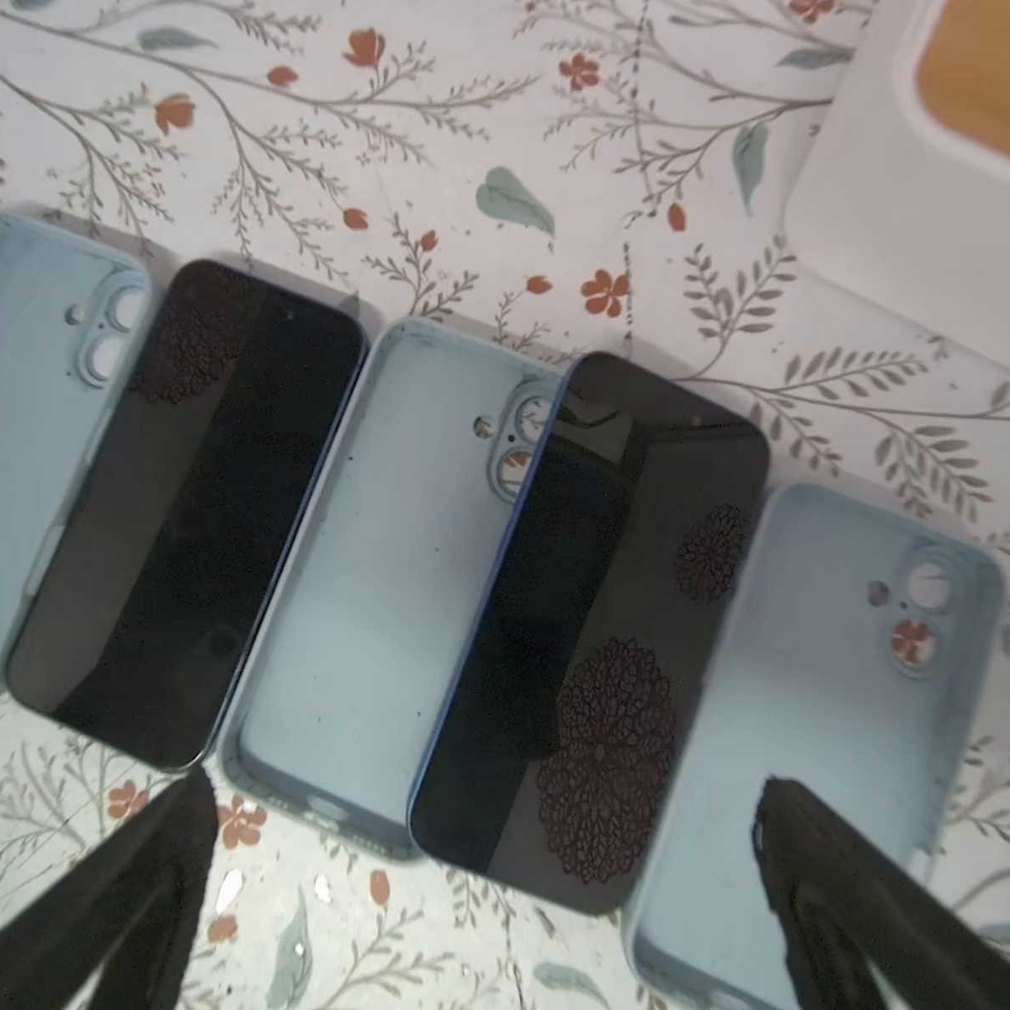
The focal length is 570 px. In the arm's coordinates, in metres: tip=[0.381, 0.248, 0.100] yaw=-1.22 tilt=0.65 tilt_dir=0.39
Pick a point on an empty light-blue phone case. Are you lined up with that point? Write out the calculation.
Empty light-blue phone case: pixel (823, 726)
Where the gripper would land, going straight down: (499, 722)
Offset right in the image ≈ 0.102 m
Offset up in the image ≈ 0.000 m
Image right, in the arm's axes = (cos(yaw), sin(yaw)) = (cos(-1.22), sin(-1.22)) = (0.344, -0.939)
Image up, in the arm's axes = (-sin(yaw), cos(yaw)) = (0.939, 0.344)
Move = offset right × image right + offset up × image up = 0.102 × (0.344, -0.939) + 0.000 × (0.939, 0.344) = (0.035, -0.096) m
Target = tip + move = (0.381, 0.248) + (0.035, -0.096) = (0.416, 0.152) m
Distance to move = √(0.035² + (-0.096)²) = 0.102 m
Lined up (within 0.02 m)? 0.102 ≥ 0.02, so no
